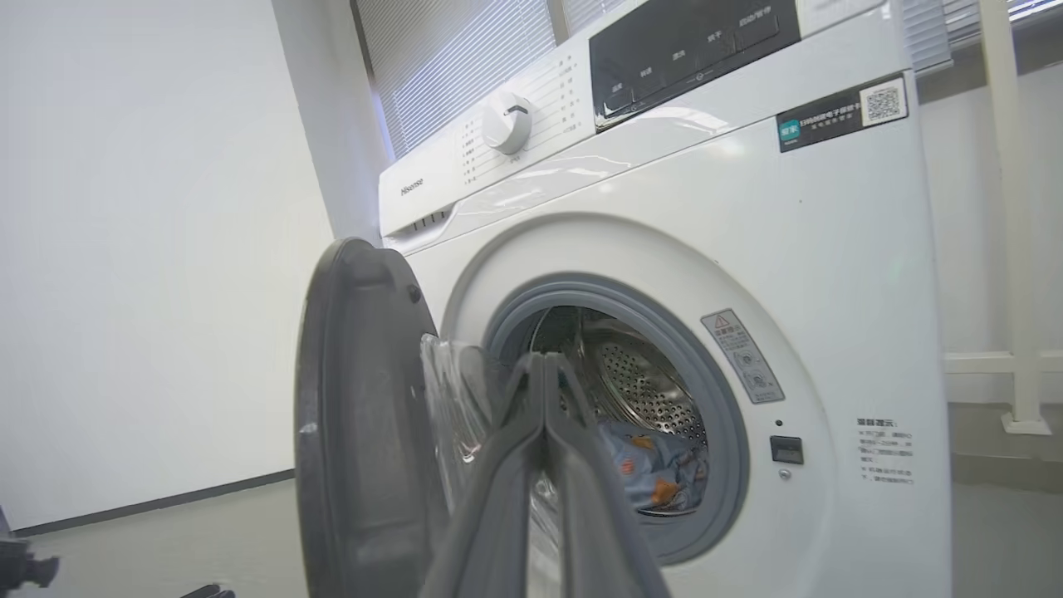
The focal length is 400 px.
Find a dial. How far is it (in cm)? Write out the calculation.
Location: (506, 124)
Edges: (493, 148), (519, 96)
Apparent span = √((519 − 493)² + (148 − 96)²) = 58 px
Actual span ≈ 5.5 cm
Distance = focal length × actual span / apparent span = 400 × 5.5 / 58 = 37.9 cm
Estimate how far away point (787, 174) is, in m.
0.253
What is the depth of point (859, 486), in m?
0.268
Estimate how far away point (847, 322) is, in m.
0.249
